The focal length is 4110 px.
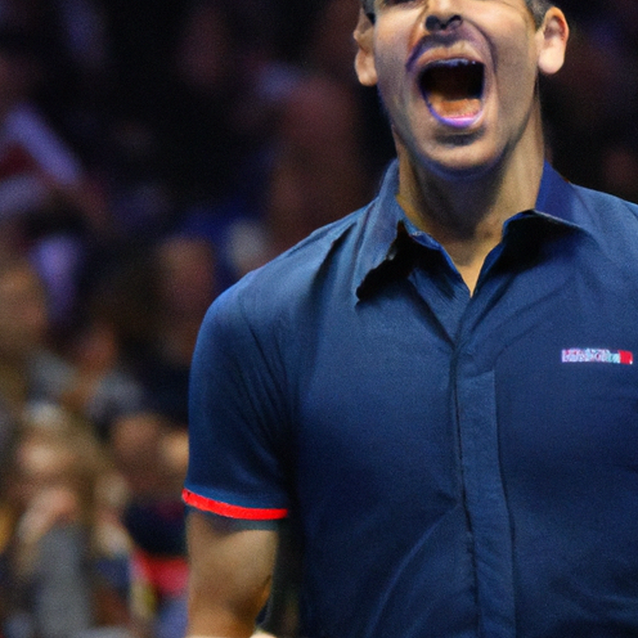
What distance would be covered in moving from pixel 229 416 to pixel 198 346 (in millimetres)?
190

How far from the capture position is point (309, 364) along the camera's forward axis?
15.3 feet

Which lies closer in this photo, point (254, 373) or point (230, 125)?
point (254, 373)

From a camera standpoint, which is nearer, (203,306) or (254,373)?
(254,373)

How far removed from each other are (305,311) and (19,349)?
28.7 feet

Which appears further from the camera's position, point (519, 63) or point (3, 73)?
point (3, 73)

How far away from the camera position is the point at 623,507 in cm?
446

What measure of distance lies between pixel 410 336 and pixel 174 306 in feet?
29.0

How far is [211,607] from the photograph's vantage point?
15.9ft

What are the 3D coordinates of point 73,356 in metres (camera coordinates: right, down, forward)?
(-0.83, 0.13, 13.88)

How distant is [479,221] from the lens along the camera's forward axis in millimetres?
4851

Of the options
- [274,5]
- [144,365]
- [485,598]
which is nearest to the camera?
[485,598]

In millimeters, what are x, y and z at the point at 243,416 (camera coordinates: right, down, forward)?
(-86, 111, 4706)

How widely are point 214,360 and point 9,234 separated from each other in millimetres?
9908

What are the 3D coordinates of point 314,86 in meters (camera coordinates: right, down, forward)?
(-0.02, -0.82, 14.47)

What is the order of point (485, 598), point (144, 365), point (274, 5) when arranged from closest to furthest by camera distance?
point (485, 598)
point (144, 365)
point (274, 5)

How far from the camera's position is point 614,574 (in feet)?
14.5

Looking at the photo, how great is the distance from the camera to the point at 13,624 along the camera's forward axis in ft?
35.4

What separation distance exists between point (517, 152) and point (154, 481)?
7158 mm

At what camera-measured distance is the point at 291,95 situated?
14758 mm

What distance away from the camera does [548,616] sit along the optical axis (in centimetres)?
440

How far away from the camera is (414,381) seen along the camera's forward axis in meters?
4.56

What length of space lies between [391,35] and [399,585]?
0.67m
